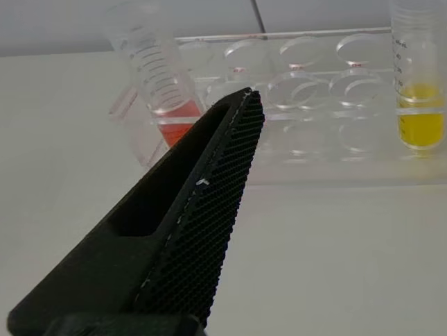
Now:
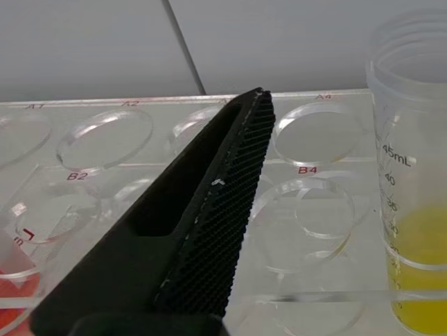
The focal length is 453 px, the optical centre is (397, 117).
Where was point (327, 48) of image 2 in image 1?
[354, 7]
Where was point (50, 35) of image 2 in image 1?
[166, 1]
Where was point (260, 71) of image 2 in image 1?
[307, 24]
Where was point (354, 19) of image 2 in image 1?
out of view
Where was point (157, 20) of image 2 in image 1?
out of view
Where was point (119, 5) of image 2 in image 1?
out of view
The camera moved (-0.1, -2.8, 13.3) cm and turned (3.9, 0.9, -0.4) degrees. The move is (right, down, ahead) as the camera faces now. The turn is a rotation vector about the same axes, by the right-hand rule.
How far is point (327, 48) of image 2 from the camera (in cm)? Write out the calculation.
Same point in image 1: (354, 7)
Lens distortion: small
Without the rotation = (354, 7) rotated by (-3.9, -0.9, 0.4) degrees = (348, 39)
Shift in x = 348 - 327 = 21 px
Pixels from centre = 348 - 397 = -49 px
Depth = (focal length × move right - pixels from centre × move ahead) / shift = (453 × (-0.1) - (-49) × 13.3) / 21 = (-45.3 - (-651.7)) / 21 = 606.4 / 21 = 28.9 cm
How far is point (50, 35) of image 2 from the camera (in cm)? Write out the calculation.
Same point in image 1: (166, 1)
Lens distortion: small
Without the rotation = (166, 1) rotated by (-3.9, -0.9, 0.4) degrees = (161, 31)
Shift in x = 161 - 50 = 111 px
Pixels from centre = 161 - 397 = -236 px
Depth = (focal length × move right - pixels from centre × move ahead) / shift = (453 × (-0.1) - (-236) × 13.3) / 111 = (-45.3 - (-3138.8)) / 111 = 3093.5 / 111 = 27.9 cm
